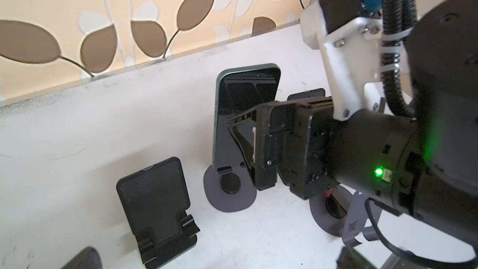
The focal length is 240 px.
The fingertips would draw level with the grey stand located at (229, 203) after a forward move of 20.8 cm.
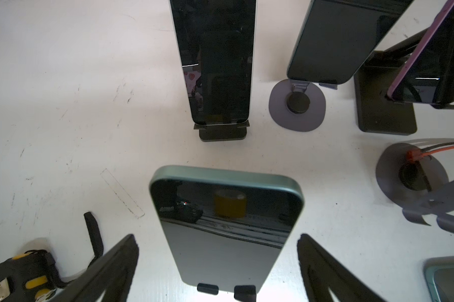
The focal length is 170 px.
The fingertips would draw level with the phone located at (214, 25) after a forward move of 11.1 cm.
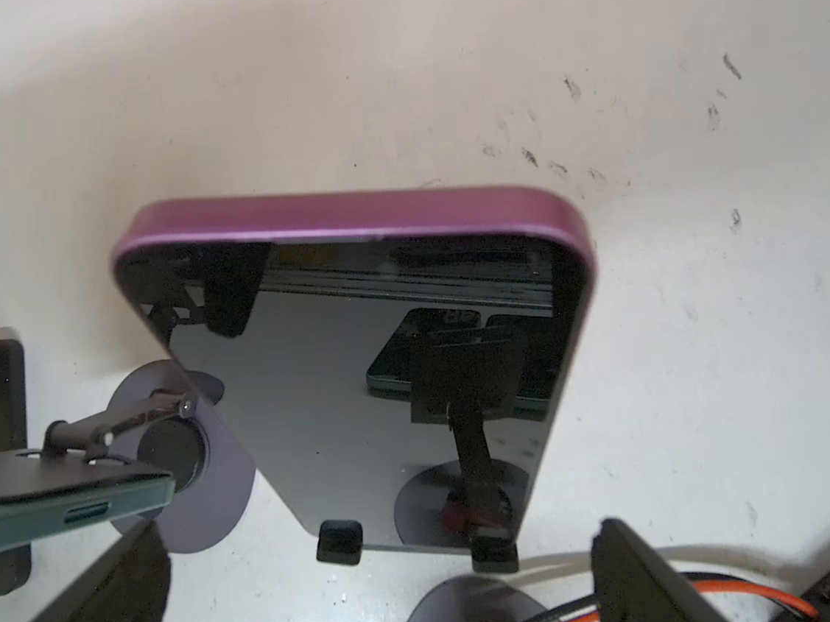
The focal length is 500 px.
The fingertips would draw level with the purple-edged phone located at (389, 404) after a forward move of 1.3 cm.
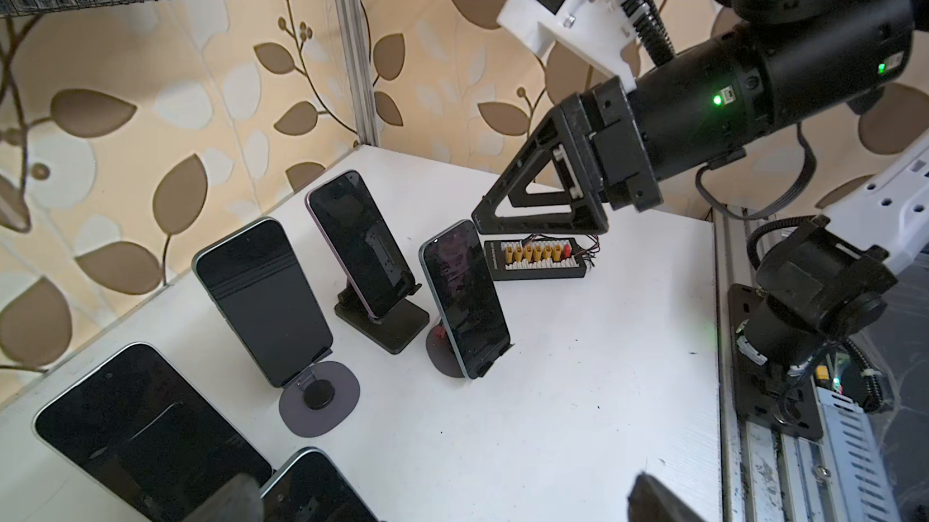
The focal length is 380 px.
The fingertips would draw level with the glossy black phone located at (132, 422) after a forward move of 12.6 cm.
